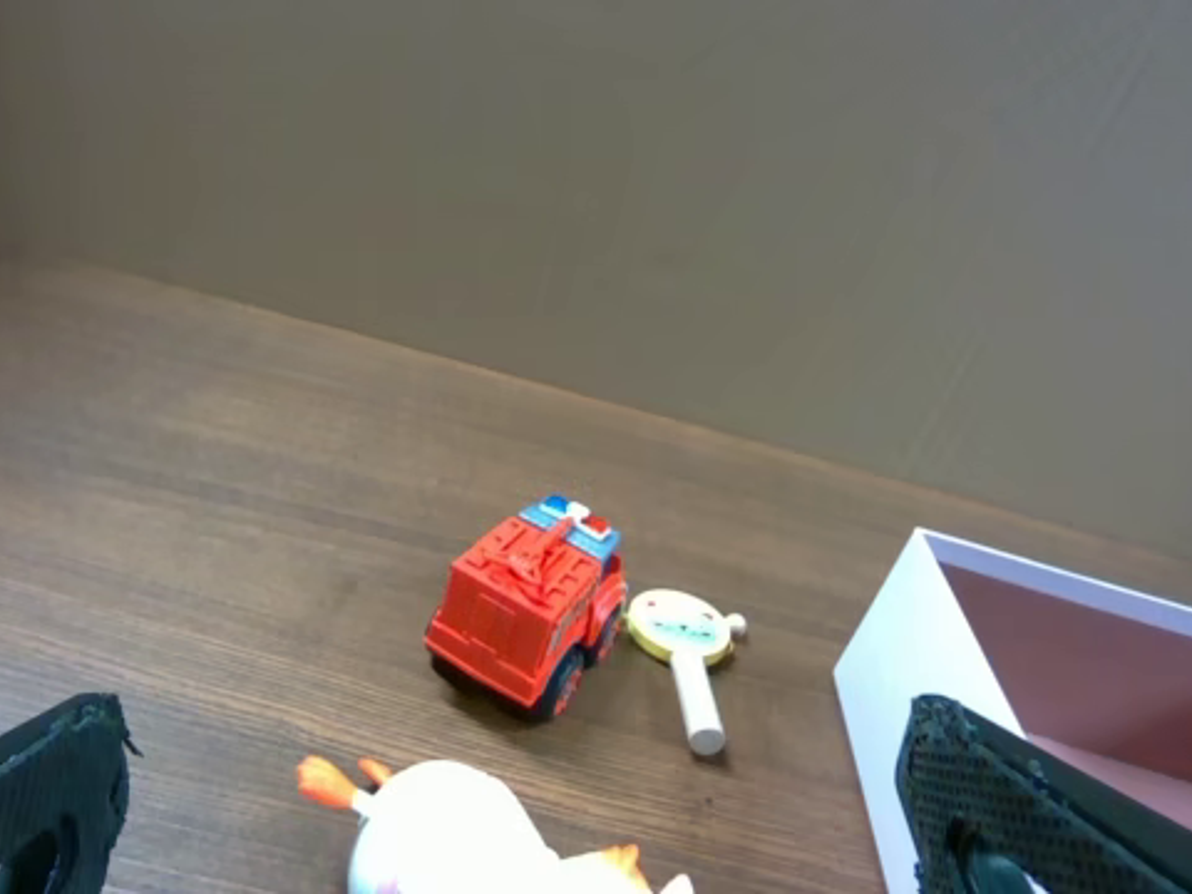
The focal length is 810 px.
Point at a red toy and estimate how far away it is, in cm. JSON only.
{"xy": [525, 622], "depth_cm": 29.7}
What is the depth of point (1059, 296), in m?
0.547
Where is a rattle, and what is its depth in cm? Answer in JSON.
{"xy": [679, 629], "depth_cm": 38.9}
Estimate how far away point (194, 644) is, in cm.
32.3
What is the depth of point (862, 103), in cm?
50.8
